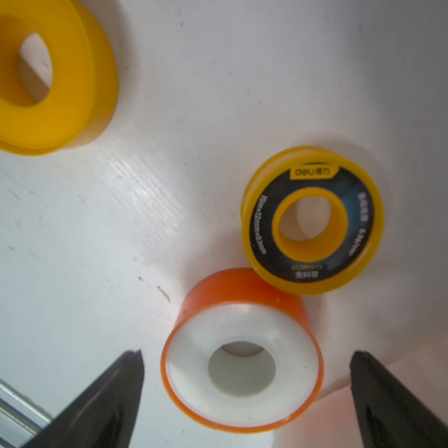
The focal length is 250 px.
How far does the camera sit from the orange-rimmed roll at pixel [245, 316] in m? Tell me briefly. The orange-rimmed roll at pixel [245, 316] lies at roughly 0.101 m from the camera.
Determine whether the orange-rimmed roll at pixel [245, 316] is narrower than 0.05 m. no
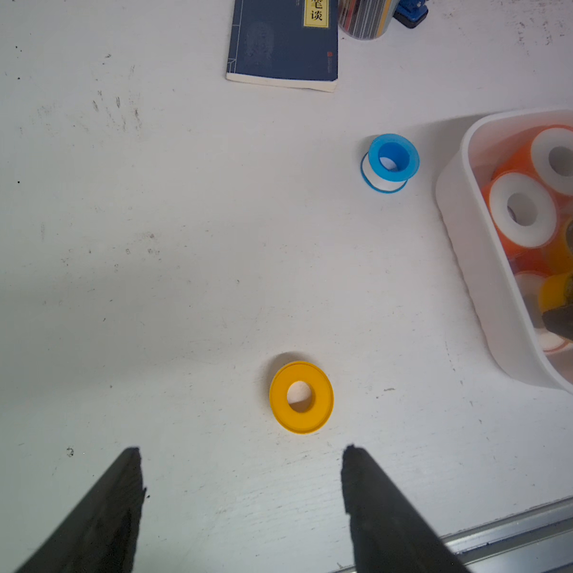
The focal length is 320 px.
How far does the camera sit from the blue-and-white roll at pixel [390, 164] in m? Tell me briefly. The blue-and-white roll at pixel [390, 164] lies at roughly 0.357 m from the camera.
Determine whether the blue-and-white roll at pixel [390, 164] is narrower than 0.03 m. no
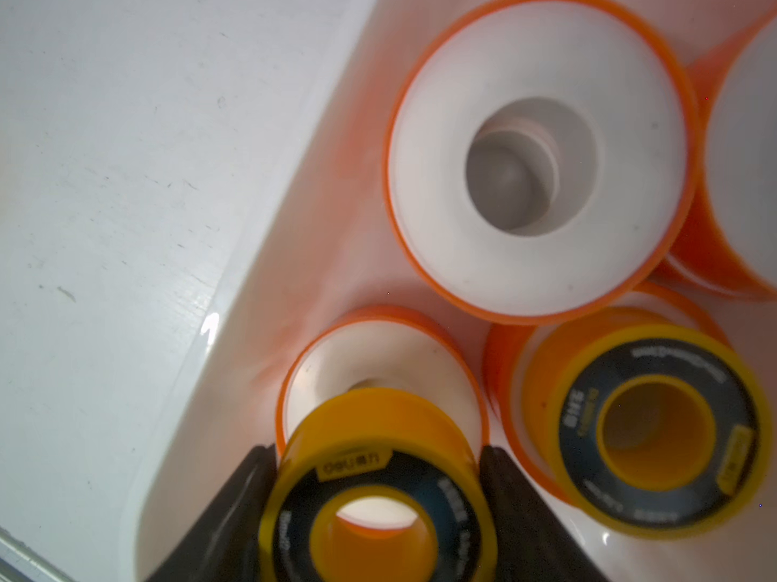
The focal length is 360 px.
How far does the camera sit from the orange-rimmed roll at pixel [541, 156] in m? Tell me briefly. The orange-rimmed roll at pixel [541, 156] lies at roughly 0.105 m from the camera.
